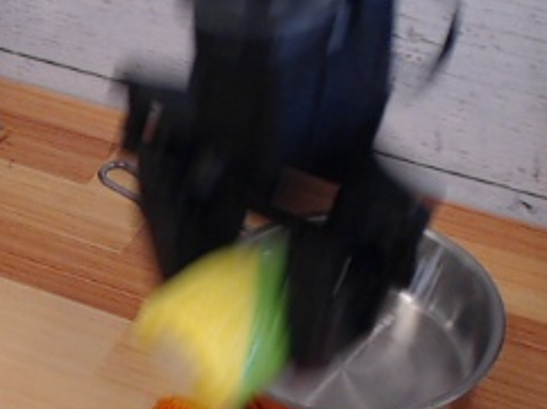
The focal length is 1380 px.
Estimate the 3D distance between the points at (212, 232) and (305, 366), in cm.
5.3
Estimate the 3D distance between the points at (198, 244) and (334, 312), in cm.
5.9
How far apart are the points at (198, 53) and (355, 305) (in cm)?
8.3
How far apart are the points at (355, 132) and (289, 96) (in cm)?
2.7
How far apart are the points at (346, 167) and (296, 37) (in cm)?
3.6
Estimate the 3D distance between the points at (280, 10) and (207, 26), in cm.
2.7
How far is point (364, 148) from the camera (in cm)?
34.6
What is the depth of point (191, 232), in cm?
39.2
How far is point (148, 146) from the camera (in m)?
0.379
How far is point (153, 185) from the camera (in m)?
0.379
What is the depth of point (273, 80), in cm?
32.7
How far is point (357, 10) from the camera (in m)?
0.336
